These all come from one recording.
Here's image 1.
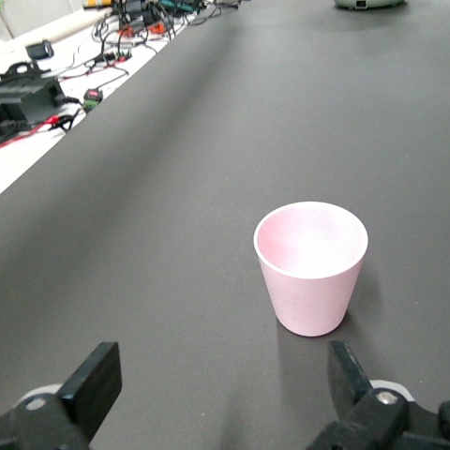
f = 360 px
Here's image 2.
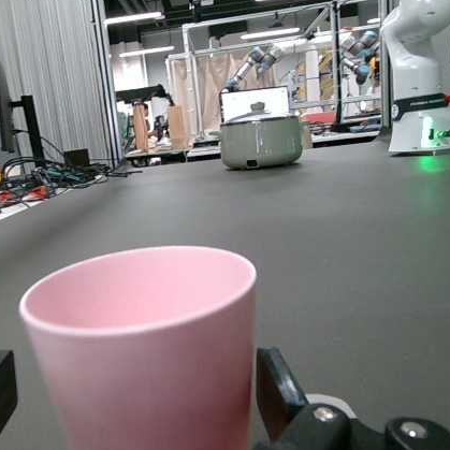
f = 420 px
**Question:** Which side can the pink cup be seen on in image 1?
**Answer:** right

